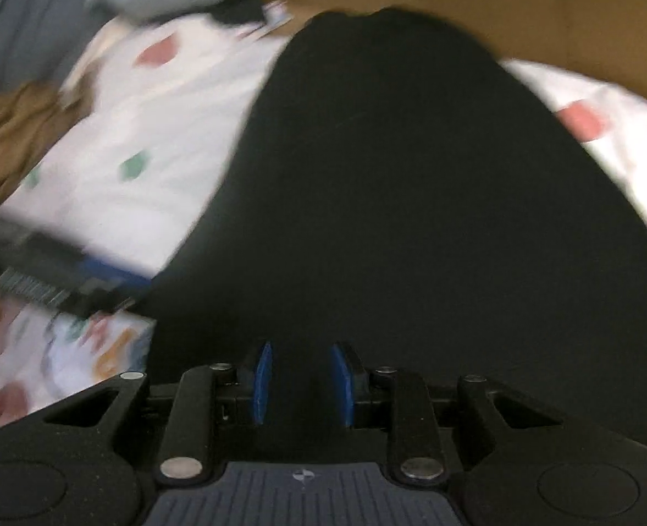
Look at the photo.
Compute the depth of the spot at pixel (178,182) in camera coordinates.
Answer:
Around 393 millimeters.
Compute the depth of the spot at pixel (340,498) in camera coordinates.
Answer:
Around 53 millimeters.
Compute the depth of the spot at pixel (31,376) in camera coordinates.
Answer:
Around 297 millimeters.
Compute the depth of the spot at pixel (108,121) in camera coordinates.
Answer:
Around 513 millimeters.
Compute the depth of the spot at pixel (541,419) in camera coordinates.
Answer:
Around 73 millimeters.
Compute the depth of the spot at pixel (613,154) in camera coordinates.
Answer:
Around 279 millimeters.
